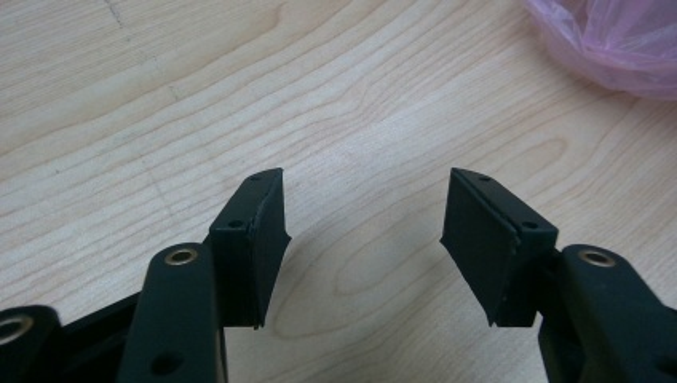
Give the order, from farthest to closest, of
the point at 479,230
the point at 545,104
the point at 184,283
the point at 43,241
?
1. the point at 545,104
2. the point at 43,241
3. the point at 479,230
4. the point at 184,283

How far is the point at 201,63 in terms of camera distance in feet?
0.500

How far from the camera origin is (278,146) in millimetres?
132

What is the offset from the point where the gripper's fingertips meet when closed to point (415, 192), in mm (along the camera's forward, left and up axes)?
(12, -18, 2)

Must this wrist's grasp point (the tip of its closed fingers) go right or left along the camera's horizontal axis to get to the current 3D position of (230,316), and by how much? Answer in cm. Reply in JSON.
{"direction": "left", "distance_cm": 3.4}

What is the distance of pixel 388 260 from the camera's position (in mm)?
112

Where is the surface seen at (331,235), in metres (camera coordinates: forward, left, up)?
(0.116, 0.003, -0.015)

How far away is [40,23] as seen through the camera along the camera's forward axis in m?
0.165

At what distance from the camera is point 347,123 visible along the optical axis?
137mm

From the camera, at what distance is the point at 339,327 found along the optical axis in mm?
103

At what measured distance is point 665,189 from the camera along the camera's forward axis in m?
0.124

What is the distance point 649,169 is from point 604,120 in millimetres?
24

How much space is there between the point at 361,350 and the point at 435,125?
87 mm

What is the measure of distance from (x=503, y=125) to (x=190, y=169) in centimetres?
12.2

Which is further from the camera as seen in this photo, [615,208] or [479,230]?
[615,208]

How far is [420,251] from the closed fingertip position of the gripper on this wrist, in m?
0.025

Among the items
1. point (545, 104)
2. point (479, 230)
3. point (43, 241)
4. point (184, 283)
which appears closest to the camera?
point (184, 283)

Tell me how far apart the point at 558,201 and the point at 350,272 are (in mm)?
78

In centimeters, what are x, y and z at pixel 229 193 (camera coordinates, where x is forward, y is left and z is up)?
(12.3, 3.9, -0.1)

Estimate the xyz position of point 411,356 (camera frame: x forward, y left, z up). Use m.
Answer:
(0.099, -0.021, -0.047)

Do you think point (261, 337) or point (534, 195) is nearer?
point (261, 337)

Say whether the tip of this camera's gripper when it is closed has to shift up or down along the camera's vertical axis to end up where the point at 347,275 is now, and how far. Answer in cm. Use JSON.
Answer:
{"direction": "down", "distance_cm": 2.5}

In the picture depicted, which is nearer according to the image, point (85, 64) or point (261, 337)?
point (261, 337)

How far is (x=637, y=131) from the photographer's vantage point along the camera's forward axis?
135mm

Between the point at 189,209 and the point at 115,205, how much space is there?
27 millimetres

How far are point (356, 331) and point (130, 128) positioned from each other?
0.379 feet

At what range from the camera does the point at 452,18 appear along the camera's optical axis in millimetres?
165
